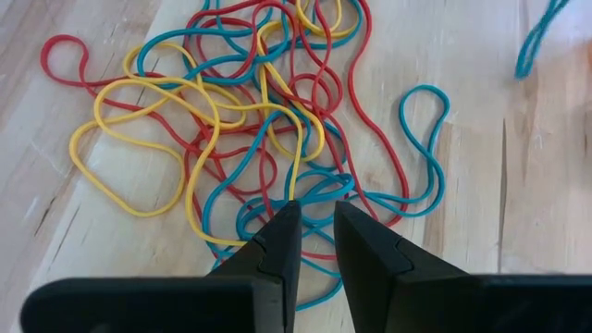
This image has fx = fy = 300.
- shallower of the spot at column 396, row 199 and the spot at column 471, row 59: The spot at column 396, row 199
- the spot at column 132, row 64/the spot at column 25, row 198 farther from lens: The spot at column 132, row 64
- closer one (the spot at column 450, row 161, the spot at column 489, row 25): The spot at column 450, row 161
